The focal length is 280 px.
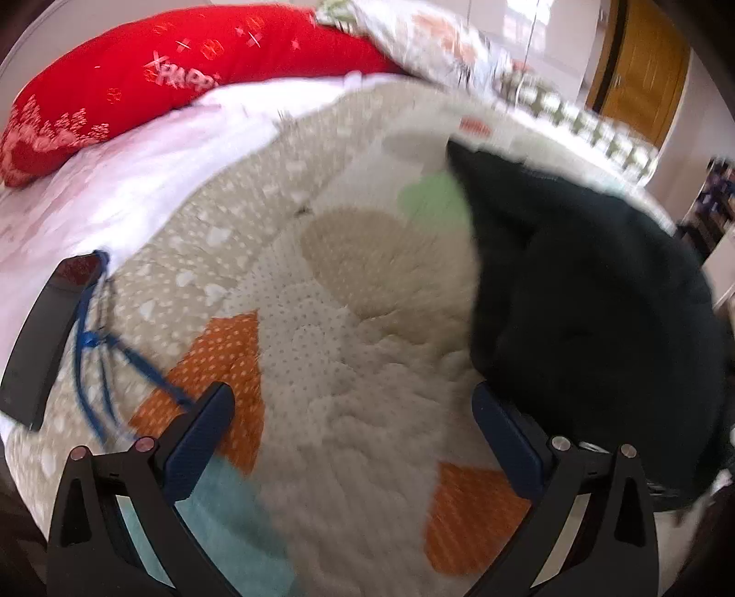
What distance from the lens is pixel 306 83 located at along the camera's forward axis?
1.230ft

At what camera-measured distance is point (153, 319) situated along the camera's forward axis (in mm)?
130

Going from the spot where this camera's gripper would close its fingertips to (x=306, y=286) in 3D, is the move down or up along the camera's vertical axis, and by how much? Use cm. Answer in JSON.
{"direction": "up", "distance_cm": 4.3}

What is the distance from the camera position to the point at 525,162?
0.272 metres

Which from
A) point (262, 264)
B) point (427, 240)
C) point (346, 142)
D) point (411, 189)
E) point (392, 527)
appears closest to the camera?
point (392, 527)

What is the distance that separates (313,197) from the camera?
19.4 cm

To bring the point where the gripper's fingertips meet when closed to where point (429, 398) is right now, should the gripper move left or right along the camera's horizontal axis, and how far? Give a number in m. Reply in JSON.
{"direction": "right", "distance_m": 0.034}

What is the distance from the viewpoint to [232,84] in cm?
36.9

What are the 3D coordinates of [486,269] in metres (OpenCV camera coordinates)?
(0.083, -0.020, 0.164)

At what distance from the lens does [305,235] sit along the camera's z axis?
6.70 inches

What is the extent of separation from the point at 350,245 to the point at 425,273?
0.047 m

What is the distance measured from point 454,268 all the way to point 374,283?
0.052m

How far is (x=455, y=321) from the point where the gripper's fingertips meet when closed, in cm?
6.0

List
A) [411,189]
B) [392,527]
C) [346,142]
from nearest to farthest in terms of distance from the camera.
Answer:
[392,527], [411,189], [346,142]

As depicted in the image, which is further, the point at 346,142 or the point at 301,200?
the point at 346,142

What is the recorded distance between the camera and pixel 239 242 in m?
0.164

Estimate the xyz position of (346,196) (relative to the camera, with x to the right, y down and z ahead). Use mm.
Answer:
(-5, -76, 197)

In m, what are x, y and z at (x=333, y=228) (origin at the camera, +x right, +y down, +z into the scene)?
(-0.013, -0.046, 0.176)

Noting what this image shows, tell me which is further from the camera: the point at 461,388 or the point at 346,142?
the point at 346,142

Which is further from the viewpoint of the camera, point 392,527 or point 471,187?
point 471,187

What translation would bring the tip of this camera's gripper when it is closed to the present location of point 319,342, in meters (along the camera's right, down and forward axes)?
(-0.016, -0.015, 0.001)

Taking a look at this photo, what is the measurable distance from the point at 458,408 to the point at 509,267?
95mm

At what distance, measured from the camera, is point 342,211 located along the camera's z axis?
186mm

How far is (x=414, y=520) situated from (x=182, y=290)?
0.164 m

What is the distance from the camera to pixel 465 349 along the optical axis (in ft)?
0.440

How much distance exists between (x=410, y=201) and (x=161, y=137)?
15.21 inches

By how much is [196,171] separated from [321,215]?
0.145m
